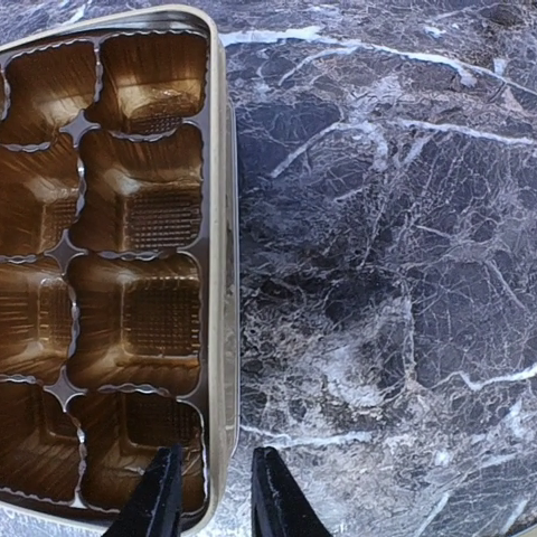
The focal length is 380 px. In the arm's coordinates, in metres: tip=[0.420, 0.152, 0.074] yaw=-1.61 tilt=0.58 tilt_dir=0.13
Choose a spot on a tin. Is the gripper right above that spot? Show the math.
Tin: at (224, 224)
Where the gripper would land: (218, 458)
Gap right in the image ≈ 0.002 m
Gap up in the image ≈ 0.065 m
Image right, in the arm's axes = (cos(yaw), sin(yaw)) = (cos(-1.61), sin(-1.61)) = (-0.039, -0.999)
Image up, in the arm's axes = (-sin(yaw), cos(yaw)) = (0.999, -0.039)
Move = gap right × image right + gap up × image up = 0.002 × (-0.039, -0.999) + 0.065 × (0.999, -0.039) = (0.065, -0.005) m
New position = tip + move = (0.420, 0.152) + (0.065, -0.005) = (0.485, 0.147) m
Length of the move = √(0.065² + (-0.005)²) = 0.065 m
Lined up (within 0.02 m)? 0.065 ≥ 0.02, so no
